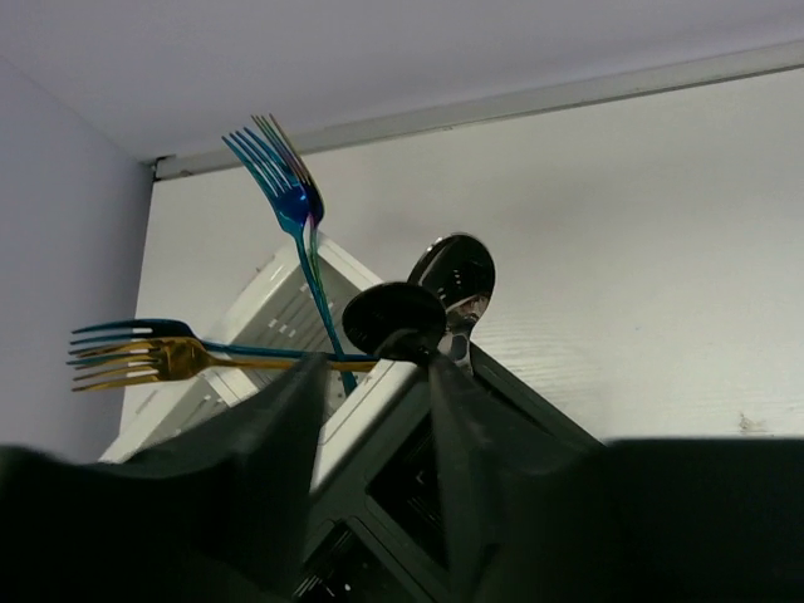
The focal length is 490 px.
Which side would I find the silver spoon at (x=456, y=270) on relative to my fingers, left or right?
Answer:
Right.
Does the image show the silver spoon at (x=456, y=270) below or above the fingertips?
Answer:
Above.
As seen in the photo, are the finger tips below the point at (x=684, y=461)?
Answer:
No.
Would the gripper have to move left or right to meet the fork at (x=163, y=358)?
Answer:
Left.
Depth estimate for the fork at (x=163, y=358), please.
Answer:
Roughly 239mm.
